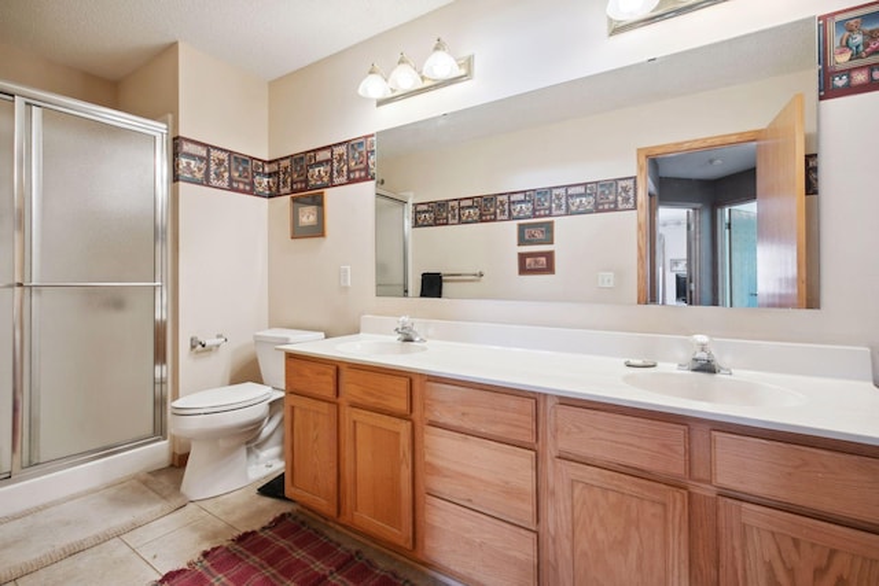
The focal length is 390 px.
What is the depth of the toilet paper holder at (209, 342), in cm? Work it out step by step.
Edges: (189, 344), (227, 341)
Physical size: about 22.7 cm
Size in pixels = sqrt((227 - 189)^2 + (344 - 341)^2) = 38 px
Depth = focal length * physical size / size in pixels = 390 * 22.7 / 38 = 233.0 cm
